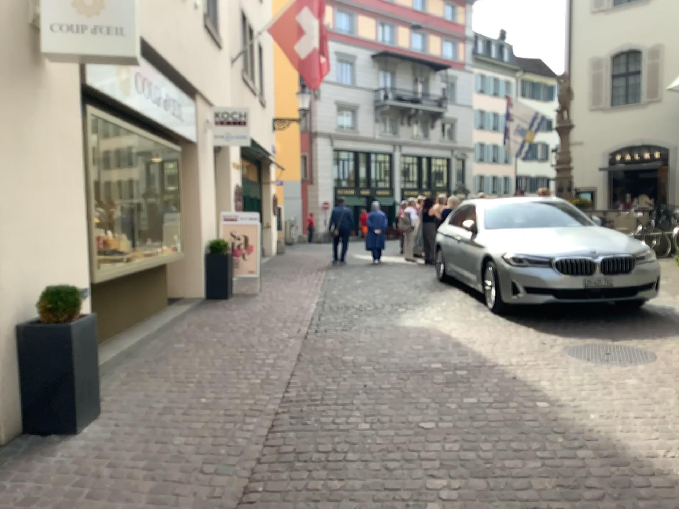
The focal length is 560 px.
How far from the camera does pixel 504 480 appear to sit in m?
2.73

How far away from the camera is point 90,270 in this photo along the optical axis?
15.7 ft

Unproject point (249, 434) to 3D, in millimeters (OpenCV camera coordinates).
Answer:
(-522, 1112, 3459)

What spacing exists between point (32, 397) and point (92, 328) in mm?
548

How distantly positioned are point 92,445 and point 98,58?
104 inches

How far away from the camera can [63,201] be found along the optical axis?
411 cm

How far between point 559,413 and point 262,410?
193 centimetres

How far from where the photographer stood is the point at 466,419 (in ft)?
11.5

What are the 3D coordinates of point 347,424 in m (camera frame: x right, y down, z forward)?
(0.09, 1.07, 3.54)

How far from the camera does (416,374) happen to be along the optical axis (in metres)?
4.50

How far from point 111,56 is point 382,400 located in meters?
3.10

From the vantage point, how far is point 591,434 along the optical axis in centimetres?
316

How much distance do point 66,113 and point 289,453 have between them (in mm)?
2922

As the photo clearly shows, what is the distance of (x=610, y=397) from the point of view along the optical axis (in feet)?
12.2

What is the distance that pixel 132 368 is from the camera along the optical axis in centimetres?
486

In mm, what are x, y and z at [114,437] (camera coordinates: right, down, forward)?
(-1343, 1117, 3424)

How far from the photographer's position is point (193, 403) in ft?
13.2
